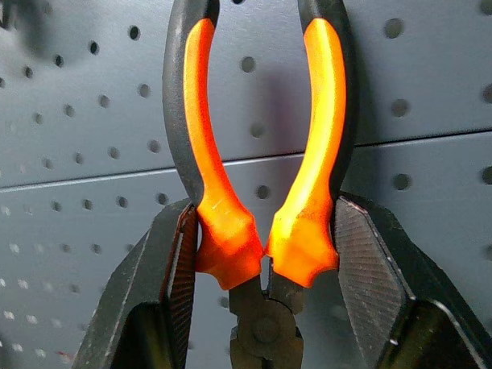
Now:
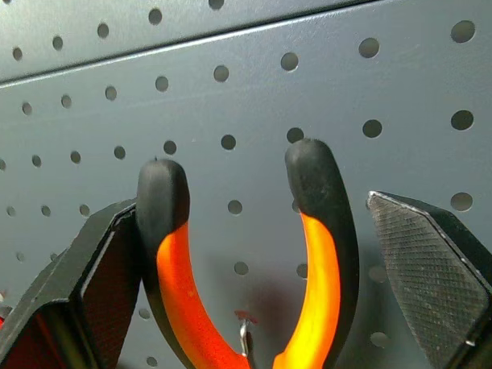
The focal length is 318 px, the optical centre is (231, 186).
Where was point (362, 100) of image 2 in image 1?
hidden
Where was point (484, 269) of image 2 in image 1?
on the gripper
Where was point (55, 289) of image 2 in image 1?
on the gripper
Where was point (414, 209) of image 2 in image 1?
on the gripper
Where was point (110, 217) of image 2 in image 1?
on the gripper
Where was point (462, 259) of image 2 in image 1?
on the gripper
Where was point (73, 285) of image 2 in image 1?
on the gripper
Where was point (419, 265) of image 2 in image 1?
on the gripper
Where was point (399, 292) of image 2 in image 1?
on the gripper
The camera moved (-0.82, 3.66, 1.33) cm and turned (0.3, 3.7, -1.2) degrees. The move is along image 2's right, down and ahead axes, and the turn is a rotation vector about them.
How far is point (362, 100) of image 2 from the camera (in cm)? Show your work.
Match in image 1: hidden, so can't triangulate
Estimated depth ≈ 11.6 cm
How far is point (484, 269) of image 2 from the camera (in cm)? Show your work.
Match in image 1: it moves with the camera, so can't triangulate
Estimated depth ≈ 5.9 cm
